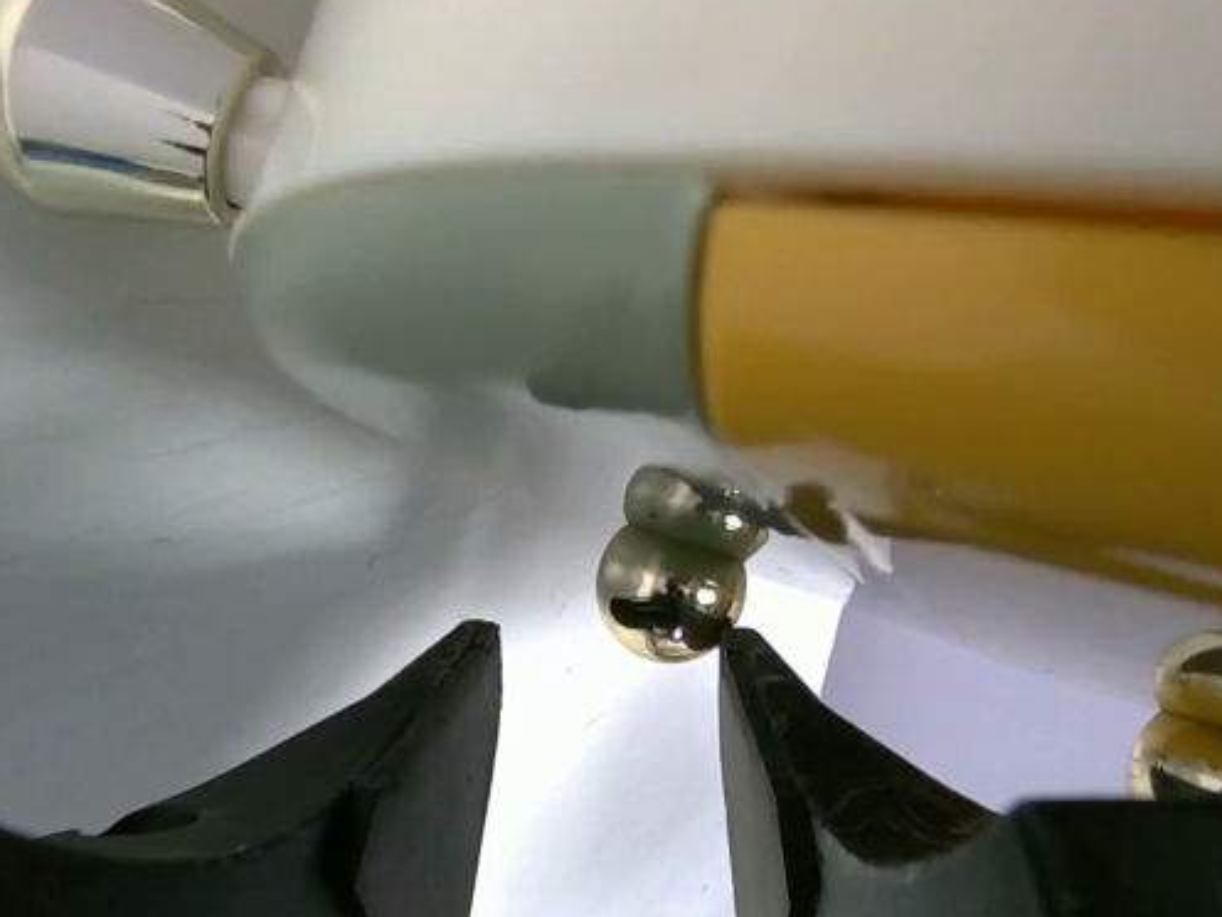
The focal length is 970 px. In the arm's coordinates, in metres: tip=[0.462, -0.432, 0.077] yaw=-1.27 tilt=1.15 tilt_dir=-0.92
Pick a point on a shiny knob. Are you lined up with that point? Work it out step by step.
Shiny knob: pixel (668, 597)
Going straight down, the gripper lands at: (344, 561)
Gap right in the picture ≈ -0.001 m
Gap up in the picture ≈ 0.013 m (measured in the arm's xy plane; from this camera angle, the point appears below the landing spot)
Picture right, in the arm's axes = (cos(yaw), sin(yaw)) = (cos(-1.27), sin(-1.27)) = (0.296, -0.955)
Picture up, in the arm's axes = (-sin(yaw), cos(yaw)) = (0.955, 0.296)
Move = gap right × picture right + gap up × picture up = -0.001 × (0.296, -0.955) + 0.013 × (0.955, 0.296) = (0.012, 0.005) m
Target = tip + move = (0.462, -0.432) + (0.012, 0.005) = (0.474, -0.427) m
Distance to move = √(0.012² + 0.005²) = 0.013 m
Lined up (within 0.02 m)? 0.013 < 0.02, so yes
